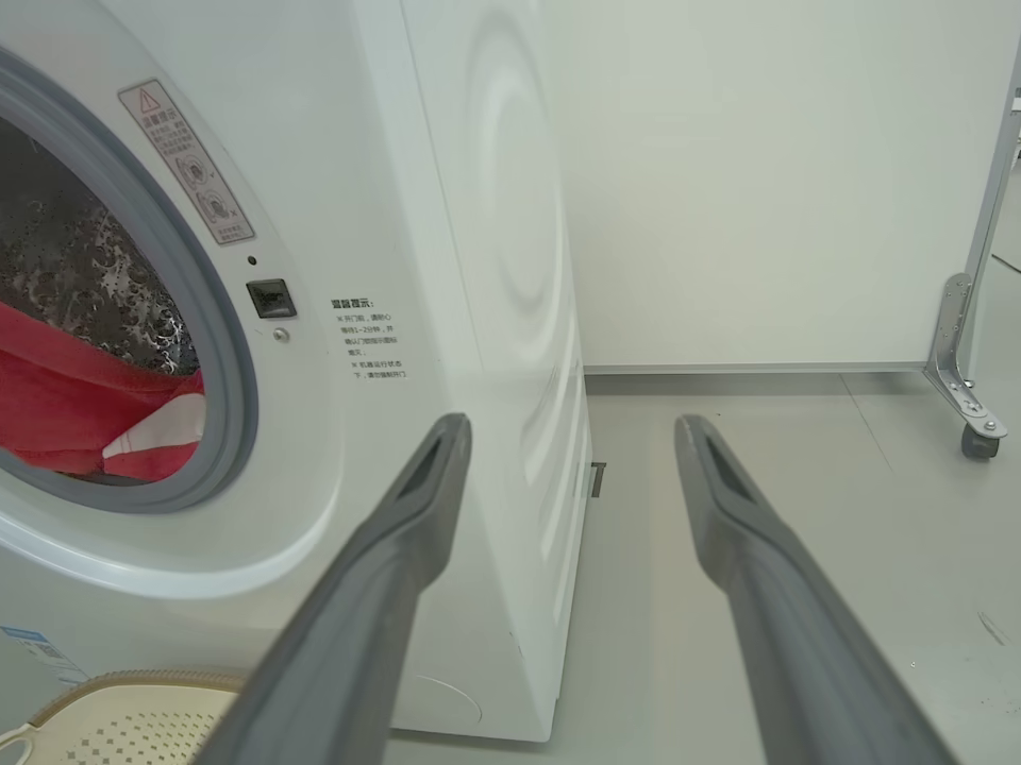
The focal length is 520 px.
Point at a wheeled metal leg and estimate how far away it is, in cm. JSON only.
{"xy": [984, 431], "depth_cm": 74.0}
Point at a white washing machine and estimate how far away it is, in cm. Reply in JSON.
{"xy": [299, 139], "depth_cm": 22.3}
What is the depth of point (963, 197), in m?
0.73
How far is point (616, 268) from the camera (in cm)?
86.3
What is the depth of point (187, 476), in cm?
37.4
